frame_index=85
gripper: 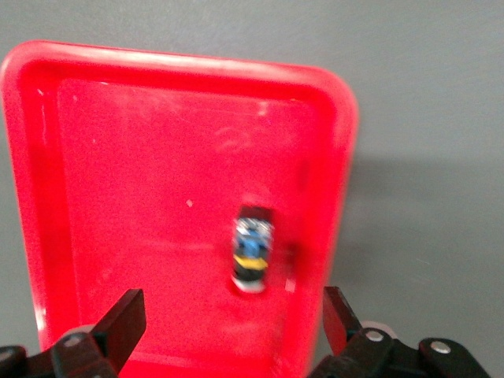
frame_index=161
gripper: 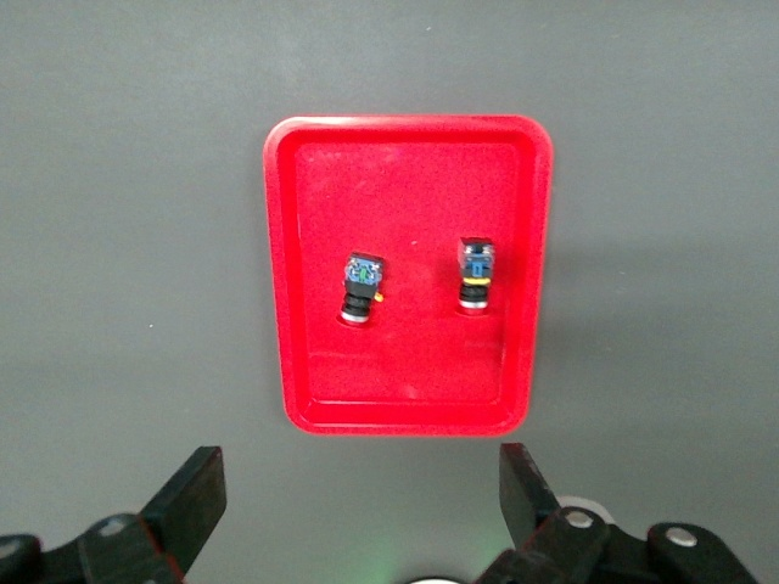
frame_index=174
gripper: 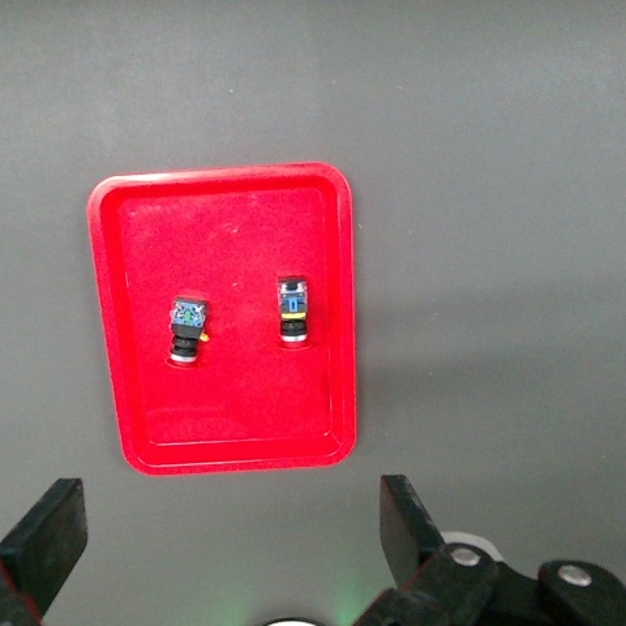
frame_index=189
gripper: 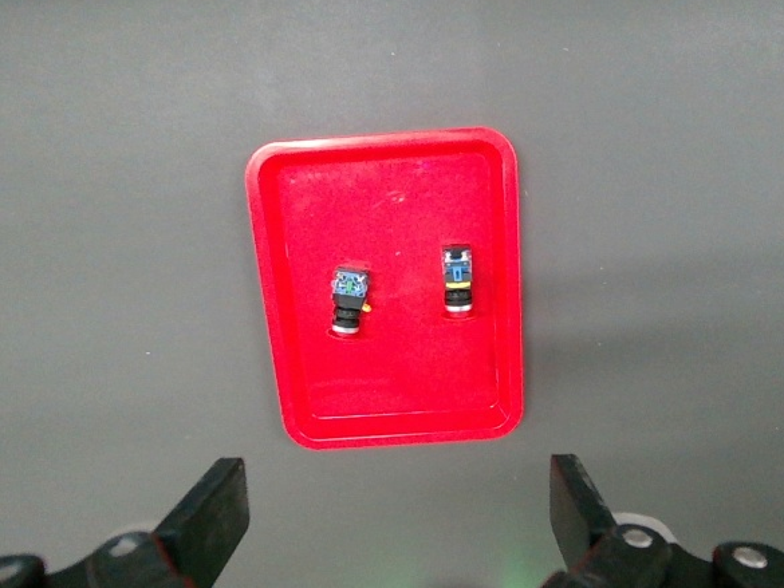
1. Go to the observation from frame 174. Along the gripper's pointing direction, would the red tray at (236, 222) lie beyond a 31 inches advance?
nope
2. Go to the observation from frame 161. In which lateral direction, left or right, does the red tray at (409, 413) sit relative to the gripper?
right
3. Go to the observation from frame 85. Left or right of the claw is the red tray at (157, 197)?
left
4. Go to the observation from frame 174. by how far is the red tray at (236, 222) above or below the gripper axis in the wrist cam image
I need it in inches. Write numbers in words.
up by five inches
